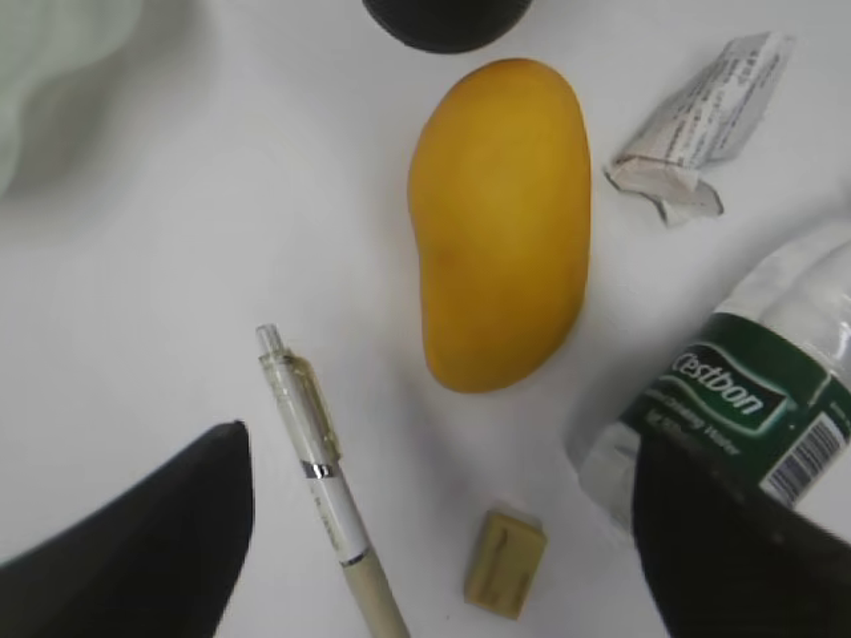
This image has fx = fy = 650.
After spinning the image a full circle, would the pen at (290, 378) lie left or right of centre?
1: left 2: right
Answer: 1
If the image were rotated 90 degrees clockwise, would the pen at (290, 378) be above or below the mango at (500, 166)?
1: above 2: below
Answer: 1
